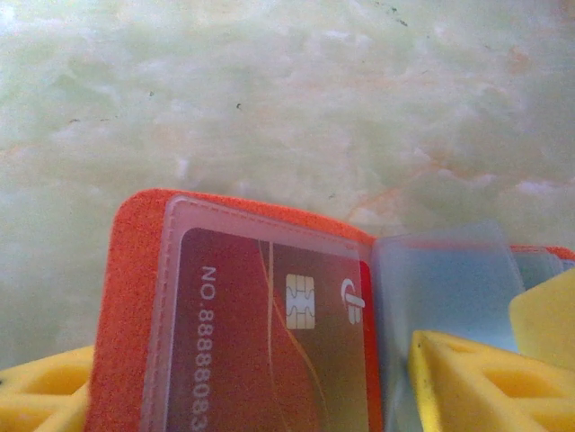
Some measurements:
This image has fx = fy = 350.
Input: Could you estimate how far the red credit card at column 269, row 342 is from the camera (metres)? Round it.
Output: 0.07 m
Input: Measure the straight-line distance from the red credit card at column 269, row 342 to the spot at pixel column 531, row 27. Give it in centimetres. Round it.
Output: 18 cm
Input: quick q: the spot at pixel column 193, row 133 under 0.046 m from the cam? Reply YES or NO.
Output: NO
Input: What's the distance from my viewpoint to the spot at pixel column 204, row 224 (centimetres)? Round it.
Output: 6 cm
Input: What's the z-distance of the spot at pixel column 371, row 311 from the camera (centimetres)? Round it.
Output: 9 cm
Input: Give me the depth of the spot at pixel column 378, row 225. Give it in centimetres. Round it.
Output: 11 cm
